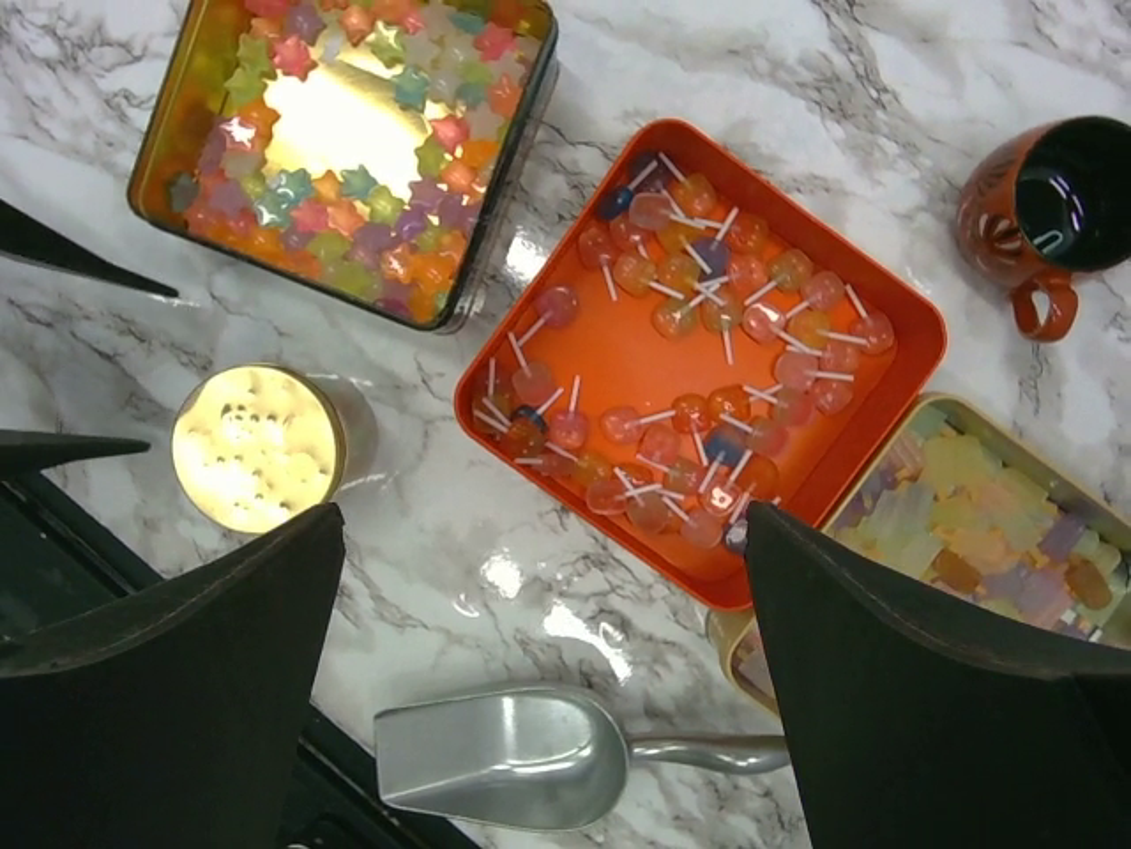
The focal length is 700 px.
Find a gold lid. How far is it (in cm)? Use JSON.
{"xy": [257, 450], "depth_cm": 33.3}
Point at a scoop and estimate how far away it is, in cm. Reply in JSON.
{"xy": [513, 757], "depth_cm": 40.8}
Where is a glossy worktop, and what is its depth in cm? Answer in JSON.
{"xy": [425, 602], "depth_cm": 40.4}
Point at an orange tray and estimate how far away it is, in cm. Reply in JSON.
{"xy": [584, 354], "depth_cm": 39.0}
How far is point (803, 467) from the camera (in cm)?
38.6
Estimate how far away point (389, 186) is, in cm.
38.0
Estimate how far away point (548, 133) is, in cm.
38.6
